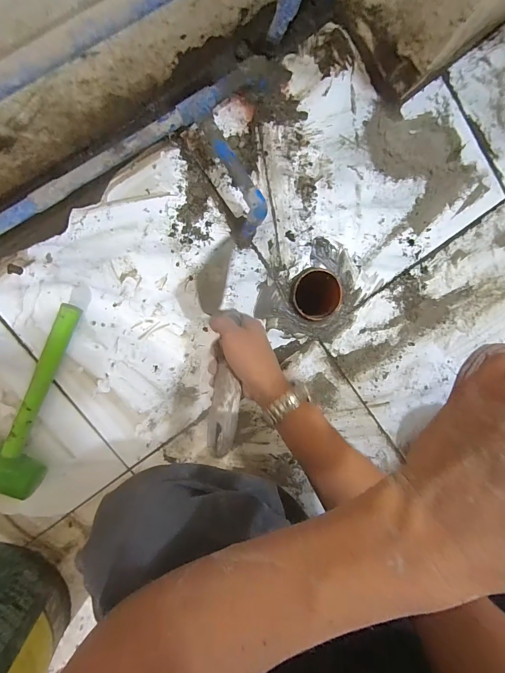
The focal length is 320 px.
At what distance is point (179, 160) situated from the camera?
1.687 ft

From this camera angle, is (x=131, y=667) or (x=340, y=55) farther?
(x=340, y=55)

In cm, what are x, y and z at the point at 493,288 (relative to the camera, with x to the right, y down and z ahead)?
(43.3, -8.6, 57.7)

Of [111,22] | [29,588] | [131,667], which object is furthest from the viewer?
[29,588]

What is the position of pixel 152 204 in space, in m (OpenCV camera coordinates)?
(-0.162, -0.214, 0.519)

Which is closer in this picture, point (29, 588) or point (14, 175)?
point (14, 175)

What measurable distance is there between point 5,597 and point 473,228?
969 mm

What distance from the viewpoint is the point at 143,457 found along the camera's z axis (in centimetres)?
57.1

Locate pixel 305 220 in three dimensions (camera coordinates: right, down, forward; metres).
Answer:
(0.088, -0.195, 0.537)

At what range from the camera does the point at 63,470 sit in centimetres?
56.4

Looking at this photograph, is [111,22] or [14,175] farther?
[14,175]

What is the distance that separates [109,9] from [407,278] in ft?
1.707

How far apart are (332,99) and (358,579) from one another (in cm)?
61.0

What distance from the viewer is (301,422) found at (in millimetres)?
366

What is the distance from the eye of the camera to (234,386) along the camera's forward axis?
1.317 feet

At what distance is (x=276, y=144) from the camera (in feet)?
1.688

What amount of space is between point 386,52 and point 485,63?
195 millimetres

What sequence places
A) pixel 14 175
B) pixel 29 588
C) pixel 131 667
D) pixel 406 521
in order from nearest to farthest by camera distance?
1. pixel 406 521
2. pixel 131 667
3. pixel 14 175
4. pixel 29 588

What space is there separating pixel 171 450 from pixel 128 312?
10.00 inches

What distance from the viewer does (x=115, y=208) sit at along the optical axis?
519 millimetres

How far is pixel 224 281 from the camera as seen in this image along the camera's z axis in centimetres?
51.8

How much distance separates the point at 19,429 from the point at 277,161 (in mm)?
603

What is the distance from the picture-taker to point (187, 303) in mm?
542
